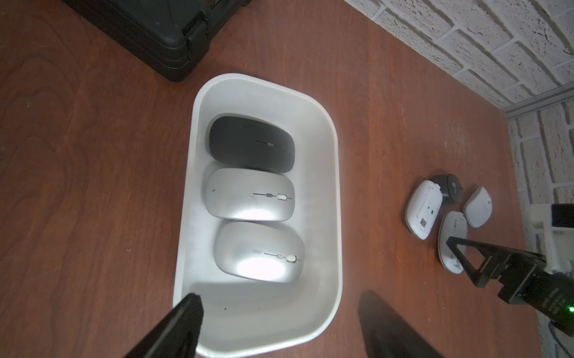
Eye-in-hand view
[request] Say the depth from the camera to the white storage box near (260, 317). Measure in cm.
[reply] Roughly 21.6 cm from the viewpoint.
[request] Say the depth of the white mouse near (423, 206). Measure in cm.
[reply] Roughly 36.1 cm from the viewpoint.
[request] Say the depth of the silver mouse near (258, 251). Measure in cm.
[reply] Roughly 22.3 cm from the viewpoint.
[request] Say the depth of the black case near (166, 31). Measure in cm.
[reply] Roughly 18.5 cm from the viewpoint.
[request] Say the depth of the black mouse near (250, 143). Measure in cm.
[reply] Roughly 23.9 cm from the viewpoint.
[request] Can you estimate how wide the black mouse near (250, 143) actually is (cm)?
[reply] Maybe 5.6 cm.
